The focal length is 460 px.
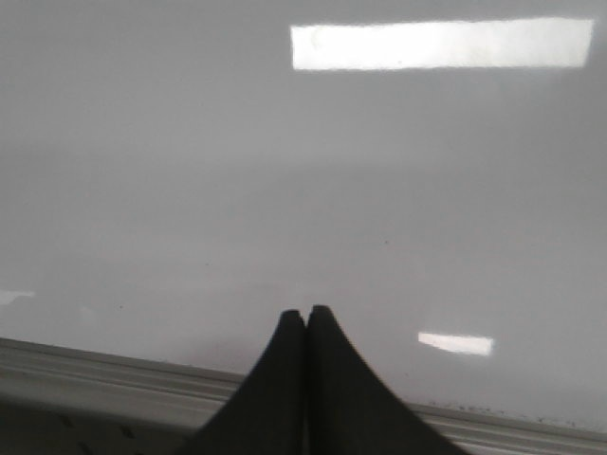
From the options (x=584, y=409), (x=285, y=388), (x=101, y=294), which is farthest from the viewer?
(x=101, y=294)

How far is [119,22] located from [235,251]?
0.098m

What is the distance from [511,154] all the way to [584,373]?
73 mm

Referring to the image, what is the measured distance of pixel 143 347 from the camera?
16.3 centimetres

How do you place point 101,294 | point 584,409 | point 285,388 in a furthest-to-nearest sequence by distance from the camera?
point 101,294, point 584,409, point 285,388

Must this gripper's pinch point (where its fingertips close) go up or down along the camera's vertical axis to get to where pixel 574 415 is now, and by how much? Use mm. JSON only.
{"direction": "down", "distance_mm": 30}

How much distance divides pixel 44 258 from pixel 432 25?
0.162 metres

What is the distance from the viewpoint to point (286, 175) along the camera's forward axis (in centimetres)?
16.3

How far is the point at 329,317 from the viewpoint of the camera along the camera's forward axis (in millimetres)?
108

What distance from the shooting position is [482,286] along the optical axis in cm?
15.1

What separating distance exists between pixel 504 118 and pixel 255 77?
3.45 inches

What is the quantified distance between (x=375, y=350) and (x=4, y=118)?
161mm

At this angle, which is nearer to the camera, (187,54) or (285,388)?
(285,388)

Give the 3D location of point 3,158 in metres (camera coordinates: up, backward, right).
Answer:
(0.022, -0.175, -0.114)

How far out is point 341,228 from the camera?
159mm

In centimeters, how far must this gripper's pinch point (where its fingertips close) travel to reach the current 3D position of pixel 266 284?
4.6

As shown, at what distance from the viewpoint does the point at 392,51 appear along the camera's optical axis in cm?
16.4

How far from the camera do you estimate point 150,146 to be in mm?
170

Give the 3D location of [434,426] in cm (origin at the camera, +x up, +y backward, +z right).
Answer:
(-6.7, -15.0, 4.1)

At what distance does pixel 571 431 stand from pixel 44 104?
0.702 feet

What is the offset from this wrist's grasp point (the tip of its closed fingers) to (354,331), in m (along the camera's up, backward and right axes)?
(-0.006, -0.037, 0.015)

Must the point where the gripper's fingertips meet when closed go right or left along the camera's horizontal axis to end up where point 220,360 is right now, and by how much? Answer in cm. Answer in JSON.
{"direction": "left", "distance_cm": 3.1}

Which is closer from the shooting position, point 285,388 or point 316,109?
point 285,388

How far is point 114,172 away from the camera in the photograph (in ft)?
0.559

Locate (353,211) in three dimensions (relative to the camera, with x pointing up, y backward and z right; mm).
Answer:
(2, -159, 16)

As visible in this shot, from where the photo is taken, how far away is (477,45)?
162 mm
